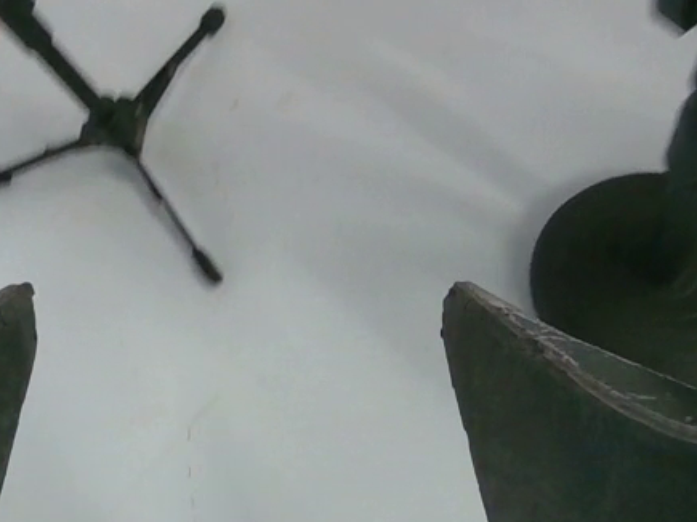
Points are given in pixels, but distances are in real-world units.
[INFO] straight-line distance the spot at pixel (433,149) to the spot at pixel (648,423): 33.5 centimetres.
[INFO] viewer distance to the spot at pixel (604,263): 34.4 centimetres.
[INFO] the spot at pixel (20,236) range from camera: 44.9 centimetres.
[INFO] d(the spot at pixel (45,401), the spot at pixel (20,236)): 12.4 centimetres.
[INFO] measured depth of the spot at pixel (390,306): 37.2 centimetres.
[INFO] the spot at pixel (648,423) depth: 8.1 centimetres.
